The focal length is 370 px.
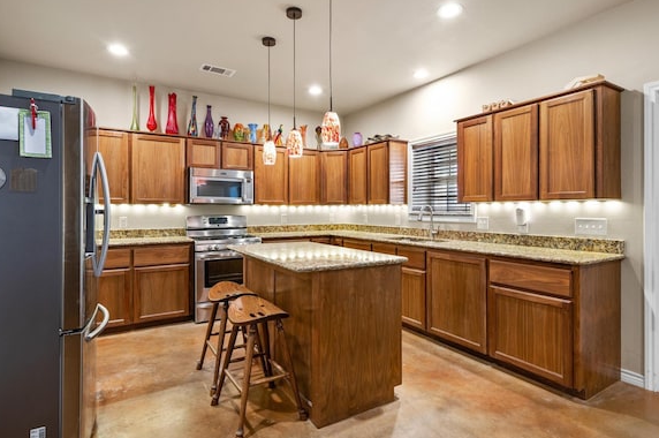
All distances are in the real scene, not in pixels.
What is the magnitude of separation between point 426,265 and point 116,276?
3.20 meters

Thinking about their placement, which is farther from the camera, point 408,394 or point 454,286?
point 454,286

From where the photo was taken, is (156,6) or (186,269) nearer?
(156,6)

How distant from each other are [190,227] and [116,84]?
189 centimetres

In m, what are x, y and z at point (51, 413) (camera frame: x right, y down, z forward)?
(-1.23, 0.86, 1.71)

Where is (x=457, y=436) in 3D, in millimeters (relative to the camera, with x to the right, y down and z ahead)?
(733, 1236, 2133)

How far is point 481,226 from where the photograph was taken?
386cm

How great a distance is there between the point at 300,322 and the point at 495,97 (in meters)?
2.90

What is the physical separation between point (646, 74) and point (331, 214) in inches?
169

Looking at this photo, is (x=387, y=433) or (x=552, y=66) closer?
(x=387, y=433)

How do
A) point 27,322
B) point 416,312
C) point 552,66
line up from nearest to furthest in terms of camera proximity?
point 27,322, point 552,66, point 416,312

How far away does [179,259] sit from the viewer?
14.2ft

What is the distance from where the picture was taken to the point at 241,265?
4.67 m

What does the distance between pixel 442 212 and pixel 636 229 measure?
1.94 meters

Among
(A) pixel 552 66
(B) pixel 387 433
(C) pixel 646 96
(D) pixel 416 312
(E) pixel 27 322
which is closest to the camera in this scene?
(E) pixel 27 322

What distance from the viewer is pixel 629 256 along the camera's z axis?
108 inches

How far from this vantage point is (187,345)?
366 centimetres

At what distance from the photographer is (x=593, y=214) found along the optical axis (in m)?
2.91

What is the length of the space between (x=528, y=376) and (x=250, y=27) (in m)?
3.61

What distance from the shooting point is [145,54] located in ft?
12.4

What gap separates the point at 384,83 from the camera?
459 centimetres

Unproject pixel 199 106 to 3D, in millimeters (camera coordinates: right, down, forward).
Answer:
(-1725, -1500, 4998)

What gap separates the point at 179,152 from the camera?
4564 millimetres
